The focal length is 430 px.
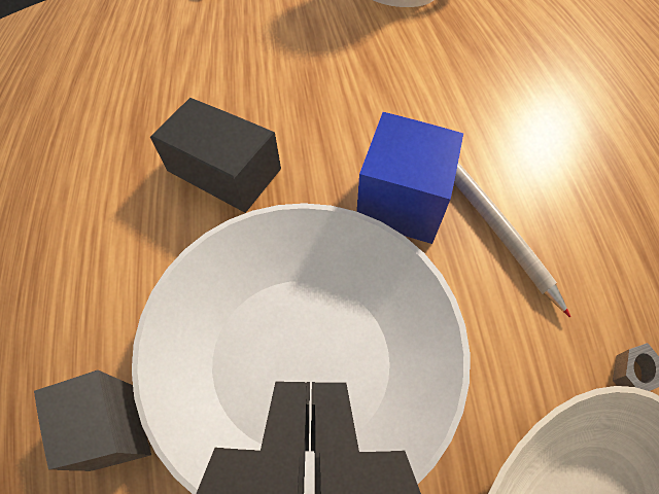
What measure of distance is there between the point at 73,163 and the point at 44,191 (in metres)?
0.030

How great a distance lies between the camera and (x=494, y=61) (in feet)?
1.014

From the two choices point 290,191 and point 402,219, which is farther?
point 290,191

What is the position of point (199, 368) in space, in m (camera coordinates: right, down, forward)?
(-0.063, 0.059, 0.196)

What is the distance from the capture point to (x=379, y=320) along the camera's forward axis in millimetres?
209

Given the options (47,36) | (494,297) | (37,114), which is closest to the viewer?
(494,297)

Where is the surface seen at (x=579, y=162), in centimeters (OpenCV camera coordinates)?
(17.3, -5.9, 26.1)

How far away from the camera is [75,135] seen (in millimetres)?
281

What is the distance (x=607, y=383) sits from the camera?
193 mm

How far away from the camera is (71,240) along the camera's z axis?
23.8 centimetres

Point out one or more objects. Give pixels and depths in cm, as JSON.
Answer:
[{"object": "nut", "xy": [646, 365], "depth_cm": 19.0}, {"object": "cube", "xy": [409, 175], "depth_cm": 20.0}, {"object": "pen", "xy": [510, 238], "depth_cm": 22.4}, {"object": "block", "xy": [90, 423], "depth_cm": 15.3}, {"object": "plate", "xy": [299, 327], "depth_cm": 20.9}]

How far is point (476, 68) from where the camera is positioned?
0.997 ft

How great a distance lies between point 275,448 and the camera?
0.101 metres

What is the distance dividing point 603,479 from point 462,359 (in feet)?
0.349

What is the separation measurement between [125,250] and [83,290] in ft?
0.114

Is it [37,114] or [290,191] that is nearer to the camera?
[290,191]

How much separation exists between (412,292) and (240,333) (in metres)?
0.086

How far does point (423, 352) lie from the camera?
0.633ft
